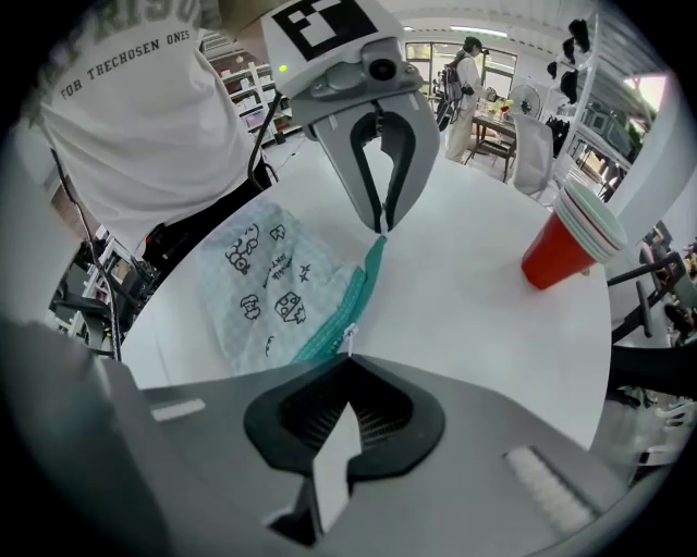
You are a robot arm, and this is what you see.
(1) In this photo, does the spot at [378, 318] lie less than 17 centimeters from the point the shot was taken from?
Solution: yes
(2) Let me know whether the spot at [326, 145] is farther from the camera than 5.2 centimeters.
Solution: yes
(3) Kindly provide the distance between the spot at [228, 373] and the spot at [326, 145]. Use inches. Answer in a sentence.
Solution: The distance from the spot at [228, 373] to the spot at [326, 145] is 8.6 inches.
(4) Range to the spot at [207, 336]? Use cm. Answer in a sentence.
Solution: The z-distance from the camera to the spot at [207, 336] is 13.7 centimeters.
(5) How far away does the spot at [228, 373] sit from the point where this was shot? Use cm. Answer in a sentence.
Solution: The spot at [228, 373] has a depth from the camera of 11.8 centimeters.
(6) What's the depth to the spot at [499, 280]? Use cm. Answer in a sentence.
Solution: The distance between the lens and the spot at [499, 280] is 13.4 centimeters.
